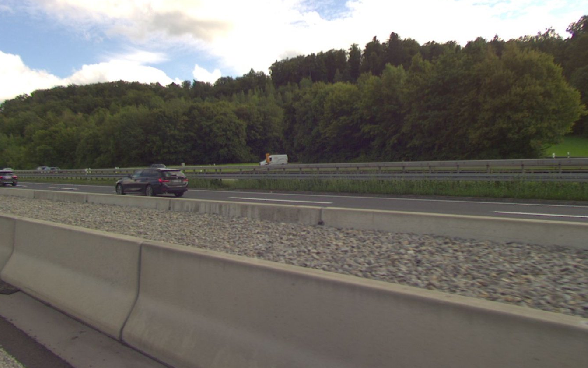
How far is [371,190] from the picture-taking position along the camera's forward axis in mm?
21742

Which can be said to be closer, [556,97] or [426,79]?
[556,97]

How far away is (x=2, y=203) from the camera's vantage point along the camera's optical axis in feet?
38.7

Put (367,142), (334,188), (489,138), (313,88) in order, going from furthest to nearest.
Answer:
(313,88) → (367,142) → (489,138) → (334,188)

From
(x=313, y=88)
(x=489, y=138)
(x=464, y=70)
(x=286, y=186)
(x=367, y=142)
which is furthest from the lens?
(x=313, y=88)

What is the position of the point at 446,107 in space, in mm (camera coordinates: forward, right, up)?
(47892, 16902, 8161)

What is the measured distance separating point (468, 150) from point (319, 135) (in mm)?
25018

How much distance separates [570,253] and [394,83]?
52.6 meters

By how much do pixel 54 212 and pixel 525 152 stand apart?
1527 inches

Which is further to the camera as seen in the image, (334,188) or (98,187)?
(98,187)

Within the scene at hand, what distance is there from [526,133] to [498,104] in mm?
3203

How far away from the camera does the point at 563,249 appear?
3.83 m

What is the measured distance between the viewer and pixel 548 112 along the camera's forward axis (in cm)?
3640

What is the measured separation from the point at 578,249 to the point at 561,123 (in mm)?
39428

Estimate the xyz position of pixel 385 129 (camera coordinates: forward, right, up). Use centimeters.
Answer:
(5240, 1109, 634)

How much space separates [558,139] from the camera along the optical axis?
38.4 meters

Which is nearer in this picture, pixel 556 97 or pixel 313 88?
pixel 556 97

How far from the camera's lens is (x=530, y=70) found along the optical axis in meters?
37.4

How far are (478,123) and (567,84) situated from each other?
8.36m

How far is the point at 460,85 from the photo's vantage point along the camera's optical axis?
40.8 m

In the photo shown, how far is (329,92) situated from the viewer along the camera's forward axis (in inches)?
2455

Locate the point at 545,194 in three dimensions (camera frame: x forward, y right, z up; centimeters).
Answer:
(1664, 958, -37)

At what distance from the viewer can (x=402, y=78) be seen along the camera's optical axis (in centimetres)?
5269
